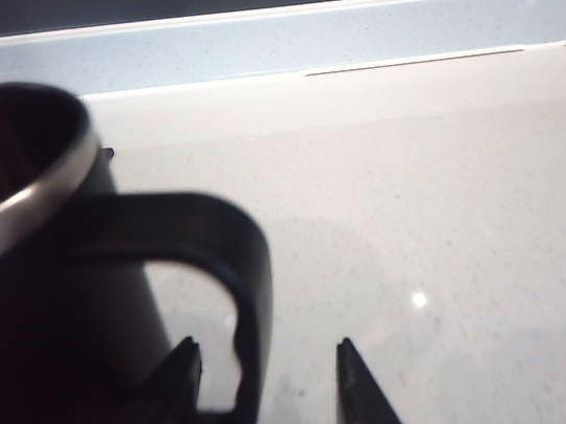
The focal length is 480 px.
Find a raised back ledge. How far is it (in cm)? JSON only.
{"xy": [320, 25], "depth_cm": 40.0}
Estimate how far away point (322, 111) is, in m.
0.352
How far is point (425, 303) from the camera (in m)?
0.190
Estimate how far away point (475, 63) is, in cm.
40.8
